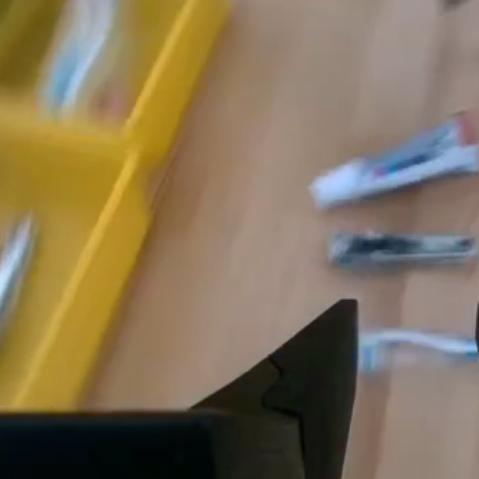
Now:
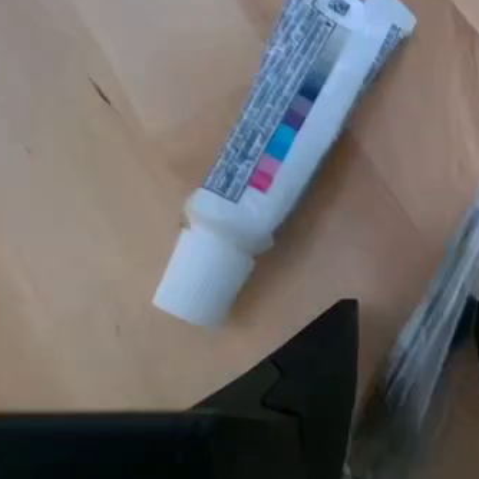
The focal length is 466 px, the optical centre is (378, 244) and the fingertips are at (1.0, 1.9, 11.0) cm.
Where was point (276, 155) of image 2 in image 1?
[390, 170]
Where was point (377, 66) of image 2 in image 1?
[449, 171]
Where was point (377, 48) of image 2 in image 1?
[456, 165]
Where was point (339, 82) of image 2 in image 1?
[430, 165]
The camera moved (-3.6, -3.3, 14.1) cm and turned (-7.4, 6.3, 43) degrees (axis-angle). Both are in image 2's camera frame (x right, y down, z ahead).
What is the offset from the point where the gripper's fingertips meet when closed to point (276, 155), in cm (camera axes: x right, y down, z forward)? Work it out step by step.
In image 1: (390, 170)
Lens distortion: small, but the parallax is too slight for a reliable depth
Depth by eye ~ 9.9 cm
Right of the camera = (x - centre x) * depth / focal length = (276 - 378) * 9.9 / 466 = -2.2 cm
Down from the camera = (y - centre y) * depth / focal length = (155 - 244) * 9.9 / 466 = -1.9 cm
Offset = (right, down, depth) - fingertips = (-2.2, -1.9, 9.9) - (1.0, 1.9, 11.0) = (-3.2, -3.8, -1.1) cm
Between the fingers? no
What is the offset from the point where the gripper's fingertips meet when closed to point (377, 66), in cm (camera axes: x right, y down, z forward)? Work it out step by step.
In image 1: (449, 171)
Lens distortion: small
Without the rotation = (449, 171) rotated by (7.4, -6.3, -43) degrees = (311, 102)
Parallax in x = 311 - 377 = -66 px
Pixels from centre = 311 - 378 = -67 px
Depth = (focal length * move right - pixels from centre * move ahead) / parallax = (466 * (-3.6) - (-67) * 14.1) / (-66) = (-1677.6 - (-944.7)) / (-66) = -732.9 / (-66) = 11.1 cm
Right of the camera = (x - centre x) * depth / focal length = (377 - 378) * 11.1 / 466 = 0.0 cm
Down from the camera = (y - centre y) * depth / focal length = (66 - 244) * 11.1 / 466 = -4.2 cm
Offset = (right, down, depth) - fingertips = (0.0, -4.2, 11.1) - (1.0, 1.9, 11.0) = (-1.0, -6.1, 0.1) cm
Between the fingers? no
